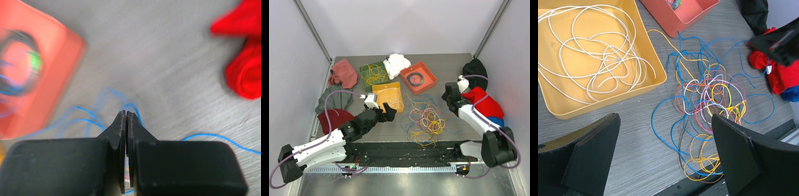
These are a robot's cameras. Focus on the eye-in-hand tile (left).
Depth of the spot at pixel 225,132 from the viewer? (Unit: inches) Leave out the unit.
8.1
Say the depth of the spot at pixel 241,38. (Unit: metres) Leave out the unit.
0.205
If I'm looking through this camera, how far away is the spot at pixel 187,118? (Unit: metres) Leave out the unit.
0.219
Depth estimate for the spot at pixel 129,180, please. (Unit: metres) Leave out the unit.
0.066
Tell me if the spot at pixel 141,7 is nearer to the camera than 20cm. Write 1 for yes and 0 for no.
0
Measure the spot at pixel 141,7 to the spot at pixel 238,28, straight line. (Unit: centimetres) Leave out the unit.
13.8
